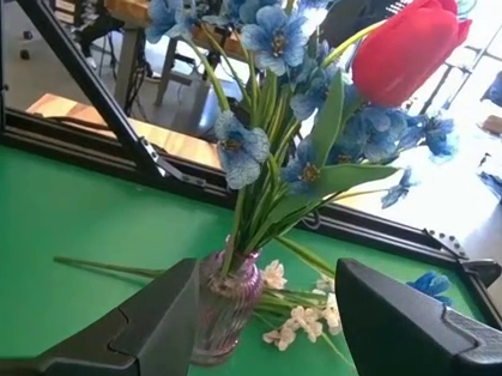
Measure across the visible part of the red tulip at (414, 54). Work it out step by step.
Physical size ~ 2.7 cm
Edge pixels: (383, 23), (433, 72)
Apparent size = sqrt((433 - 383)**2 + (72 - 23)**2) = 70 px
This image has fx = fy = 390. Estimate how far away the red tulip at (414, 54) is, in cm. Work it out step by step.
Distance from the camera = focal length * physical size / apparent size = 390 * 2.7 / 70 = 15.0 cm
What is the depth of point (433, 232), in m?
0.662
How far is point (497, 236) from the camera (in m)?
2.801
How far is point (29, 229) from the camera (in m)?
0.420
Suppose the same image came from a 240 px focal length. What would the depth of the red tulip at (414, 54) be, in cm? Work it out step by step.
Distance from the camera = focal length * physical size / apparent size = 240 * 2.7 / 70 = 9.3 cm
